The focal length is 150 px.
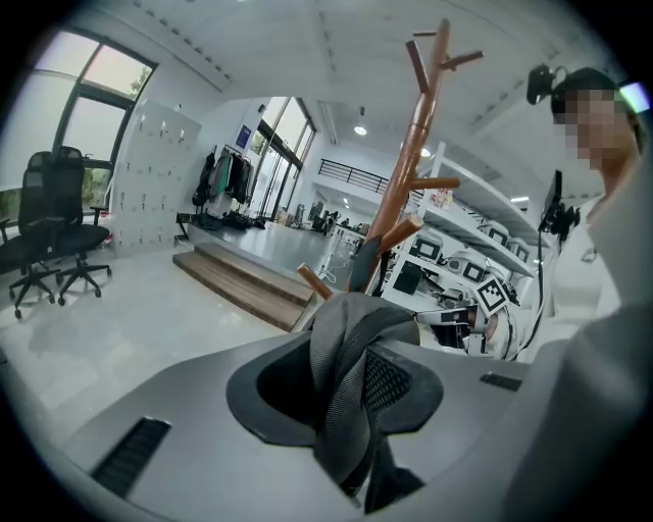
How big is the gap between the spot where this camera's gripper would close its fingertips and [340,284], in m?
1.971

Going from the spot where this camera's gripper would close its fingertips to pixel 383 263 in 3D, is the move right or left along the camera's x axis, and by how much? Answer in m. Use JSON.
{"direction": "right", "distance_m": 0.064}

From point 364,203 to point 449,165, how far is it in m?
6.805

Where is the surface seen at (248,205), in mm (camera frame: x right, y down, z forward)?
(-2247, -1518, 3861)

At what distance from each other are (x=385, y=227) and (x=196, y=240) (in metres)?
3.037

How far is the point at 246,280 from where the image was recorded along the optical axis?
1663mm

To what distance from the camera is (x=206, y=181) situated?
6.696 feet

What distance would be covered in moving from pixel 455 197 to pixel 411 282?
3.894 feet

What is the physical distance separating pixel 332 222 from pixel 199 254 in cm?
651.3

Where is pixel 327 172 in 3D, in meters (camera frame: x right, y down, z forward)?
(-0.122, -4.259, 6.923)

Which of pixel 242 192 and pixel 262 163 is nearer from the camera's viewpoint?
pixel 242 192

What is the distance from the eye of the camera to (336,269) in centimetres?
265.3

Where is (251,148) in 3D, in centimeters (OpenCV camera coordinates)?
(-196.8, -282.7, 314.6)

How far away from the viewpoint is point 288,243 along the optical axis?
3.314 m

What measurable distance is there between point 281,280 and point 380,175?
695.8cm

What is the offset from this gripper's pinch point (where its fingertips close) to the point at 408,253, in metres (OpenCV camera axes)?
(0.604, -0.105, 1.007)

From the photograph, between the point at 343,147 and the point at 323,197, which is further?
the point at 323,197

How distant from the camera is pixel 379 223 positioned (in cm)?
19.6

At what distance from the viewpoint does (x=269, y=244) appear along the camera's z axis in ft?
9.114

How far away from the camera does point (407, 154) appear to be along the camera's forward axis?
0.172 m

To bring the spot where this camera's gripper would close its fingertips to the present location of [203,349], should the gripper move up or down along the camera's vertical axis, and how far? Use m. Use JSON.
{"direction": "down", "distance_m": 0.573}

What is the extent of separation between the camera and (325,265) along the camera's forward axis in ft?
8.312

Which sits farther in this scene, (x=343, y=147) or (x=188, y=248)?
(x=343, y=147)

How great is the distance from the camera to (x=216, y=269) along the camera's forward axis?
1.607m

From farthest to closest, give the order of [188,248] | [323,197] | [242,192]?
[323,197] → [242,192] → [188,248]

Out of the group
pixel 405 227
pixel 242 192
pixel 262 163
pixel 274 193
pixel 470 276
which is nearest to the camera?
pixel 405 227

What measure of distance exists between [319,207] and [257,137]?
5.388 metres
